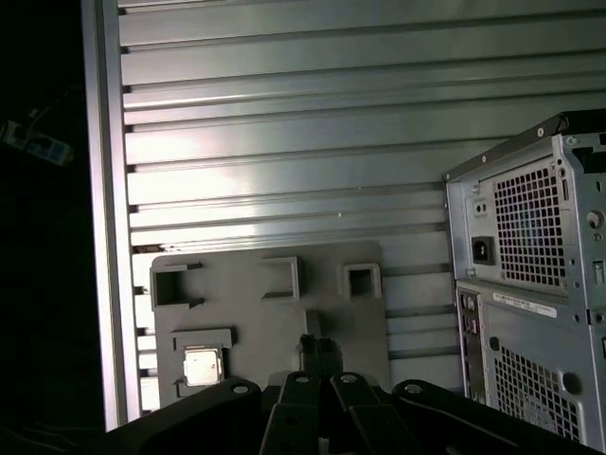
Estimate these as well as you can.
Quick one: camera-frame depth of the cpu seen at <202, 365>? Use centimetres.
That's 34.0 cm.
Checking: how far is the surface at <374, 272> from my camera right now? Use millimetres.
About 317 mm.
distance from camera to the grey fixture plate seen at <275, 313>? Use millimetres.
I'd say 354 mm.
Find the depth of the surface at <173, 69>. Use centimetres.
That's 37.0 cm.
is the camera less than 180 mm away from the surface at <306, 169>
no
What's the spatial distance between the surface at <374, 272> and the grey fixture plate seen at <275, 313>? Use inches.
Around 4.0 in, point to point.
